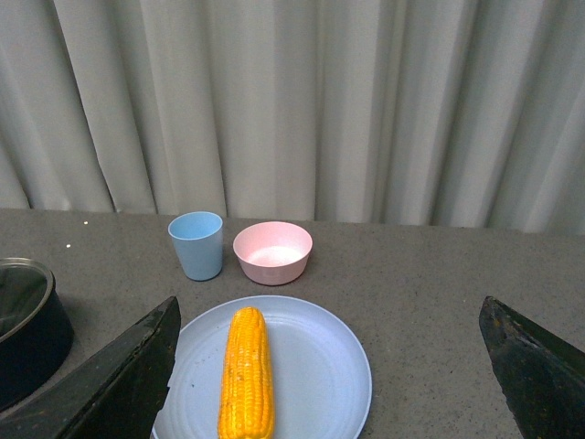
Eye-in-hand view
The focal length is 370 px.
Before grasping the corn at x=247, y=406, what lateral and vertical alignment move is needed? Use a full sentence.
The end effector points straight at the corn after shifting 4.8 cm left and 22.7 cm down.

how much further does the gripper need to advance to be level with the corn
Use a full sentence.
Moving straight along its axis, the tool tip reaches the level of the corn after 11.9 cm.

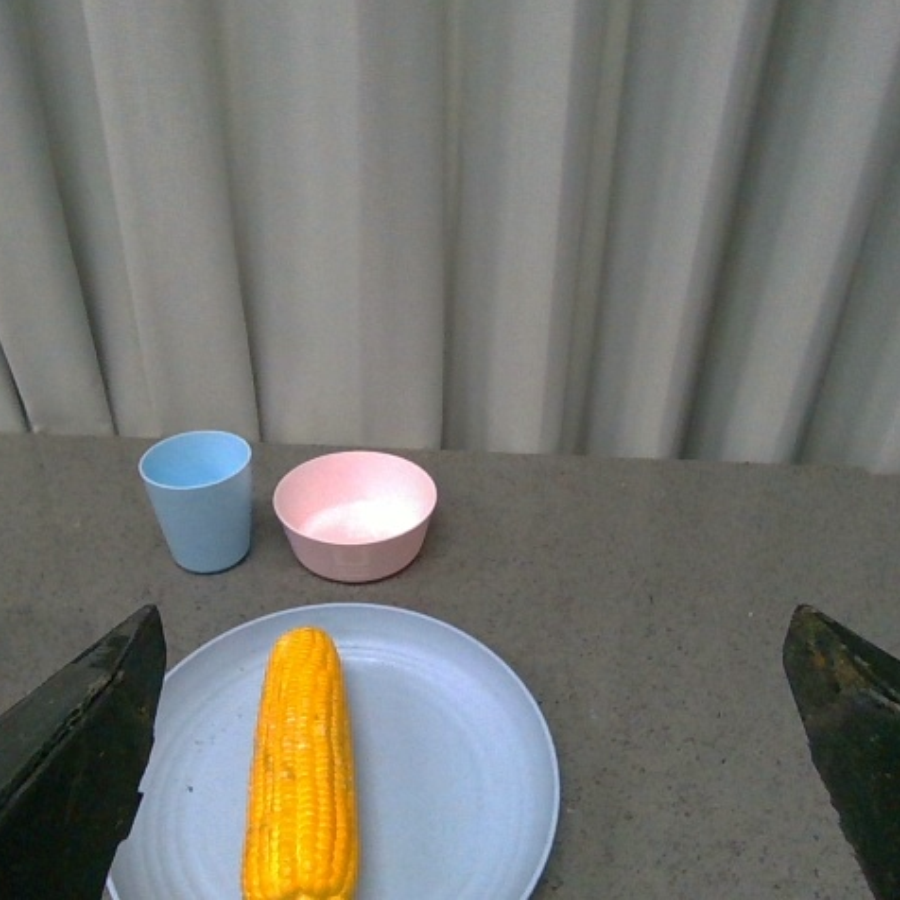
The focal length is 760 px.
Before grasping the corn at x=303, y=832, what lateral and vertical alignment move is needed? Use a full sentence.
The end effector points straight at the corn after shifting 4.8 cm left and 22.9 cm down.

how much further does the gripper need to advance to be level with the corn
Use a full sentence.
Moving straight along its axis, the tool tip reaches the level of the corn after 11.9 cm.

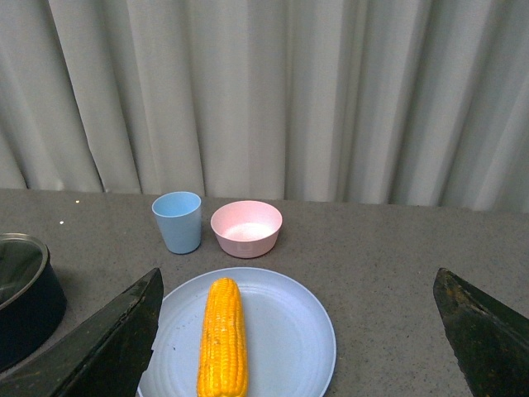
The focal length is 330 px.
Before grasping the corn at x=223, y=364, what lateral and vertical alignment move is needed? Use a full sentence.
The end effector points straight at the corn after shifting 4.9 cm left and 22.8 cm down.

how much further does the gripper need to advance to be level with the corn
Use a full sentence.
Moving straight along its axis, the tool tip reaches the level of the corn after 12.2 cm.

